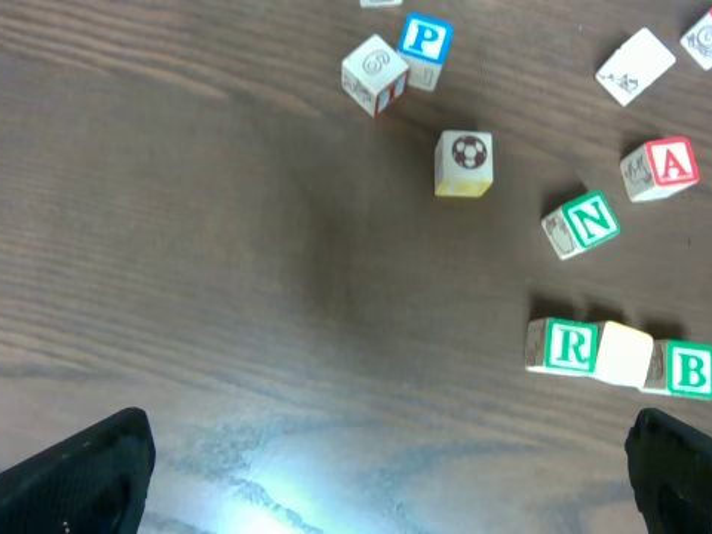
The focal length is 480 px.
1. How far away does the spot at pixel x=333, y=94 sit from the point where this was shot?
approx. 12.5 inches
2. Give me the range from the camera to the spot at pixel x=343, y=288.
approx. 11.6 inches
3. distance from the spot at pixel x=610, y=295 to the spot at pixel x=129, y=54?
approx. 13.7 inches
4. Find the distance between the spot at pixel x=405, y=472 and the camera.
approx. 10.8 inches
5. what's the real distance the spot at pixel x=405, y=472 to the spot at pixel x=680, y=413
approx. 6.9 inches
